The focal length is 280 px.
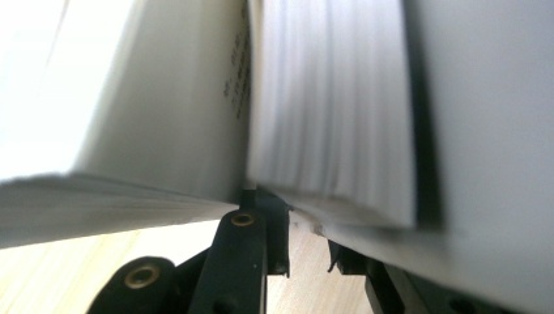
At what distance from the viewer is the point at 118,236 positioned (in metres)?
0.236

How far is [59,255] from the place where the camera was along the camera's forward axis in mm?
239

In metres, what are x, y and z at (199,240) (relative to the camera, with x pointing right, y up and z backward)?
(-0.063, -0.067, -0.228)

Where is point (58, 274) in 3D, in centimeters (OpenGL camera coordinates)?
(-18.3, -9.8, -23.5)

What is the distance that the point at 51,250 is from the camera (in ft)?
0.789

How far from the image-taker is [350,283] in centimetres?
20.6

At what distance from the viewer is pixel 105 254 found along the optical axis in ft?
0.768

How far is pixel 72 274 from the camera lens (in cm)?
23.4

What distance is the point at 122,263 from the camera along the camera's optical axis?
0.758 ft

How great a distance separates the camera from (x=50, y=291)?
0.233 meters

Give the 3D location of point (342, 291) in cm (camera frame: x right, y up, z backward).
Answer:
(4.8, -9.7, -20.6)

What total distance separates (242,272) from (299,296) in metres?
0.173

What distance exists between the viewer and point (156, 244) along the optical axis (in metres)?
0.232
